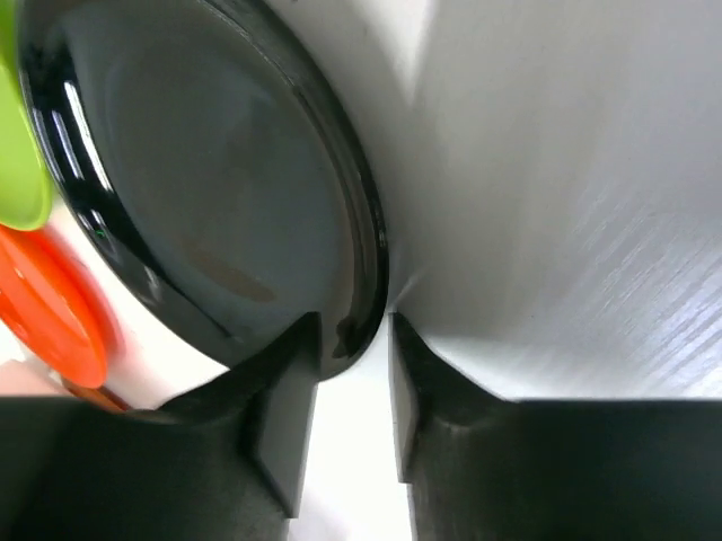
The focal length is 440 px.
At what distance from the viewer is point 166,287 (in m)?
0.202

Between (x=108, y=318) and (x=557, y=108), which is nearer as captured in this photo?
(x=557, y=108)

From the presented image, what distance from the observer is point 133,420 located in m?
0.040

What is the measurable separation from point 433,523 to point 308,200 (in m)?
0.098

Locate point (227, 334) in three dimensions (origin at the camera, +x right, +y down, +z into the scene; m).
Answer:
(-0.064, 0.030, 0.196)

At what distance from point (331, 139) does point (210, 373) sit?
0.572ft

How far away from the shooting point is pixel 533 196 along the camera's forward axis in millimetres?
104

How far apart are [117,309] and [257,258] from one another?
5.83 inches

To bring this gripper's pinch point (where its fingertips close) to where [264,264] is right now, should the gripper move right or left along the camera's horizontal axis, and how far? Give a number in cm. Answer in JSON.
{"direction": "left", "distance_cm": 3.3}

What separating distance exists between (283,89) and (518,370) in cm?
10.6

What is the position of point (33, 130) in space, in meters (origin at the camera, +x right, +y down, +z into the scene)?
(-0.142, -0.058, 0.184)

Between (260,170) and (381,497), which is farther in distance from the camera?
(381,497)

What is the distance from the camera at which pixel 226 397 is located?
0.258 ft

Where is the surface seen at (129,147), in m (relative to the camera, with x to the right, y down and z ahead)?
(-0.093, -0.046, 0.169)

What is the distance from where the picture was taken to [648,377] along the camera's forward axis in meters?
0.113

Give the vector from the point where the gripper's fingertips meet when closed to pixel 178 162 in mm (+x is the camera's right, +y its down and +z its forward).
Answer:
(-64, -57, 10)

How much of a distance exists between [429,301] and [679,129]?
77mm

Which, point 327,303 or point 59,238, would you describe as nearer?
point 327,303

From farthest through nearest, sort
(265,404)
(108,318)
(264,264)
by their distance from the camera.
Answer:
(108,318) → (264,264) → (265,404)

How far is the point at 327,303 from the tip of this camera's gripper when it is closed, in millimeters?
14

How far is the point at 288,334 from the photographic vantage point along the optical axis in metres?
0.121

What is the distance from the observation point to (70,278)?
26.4cm

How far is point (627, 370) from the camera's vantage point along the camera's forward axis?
0.379 feet

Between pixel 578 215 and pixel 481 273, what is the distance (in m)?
0.030

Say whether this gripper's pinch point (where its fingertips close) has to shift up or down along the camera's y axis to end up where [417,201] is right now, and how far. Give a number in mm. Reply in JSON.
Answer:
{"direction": "up", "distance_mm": 37}

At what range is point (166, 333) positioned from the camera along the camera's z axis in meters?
0.245

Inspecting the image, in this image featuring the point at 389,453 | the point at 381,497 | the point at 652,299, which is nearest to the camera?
the point at 652,299
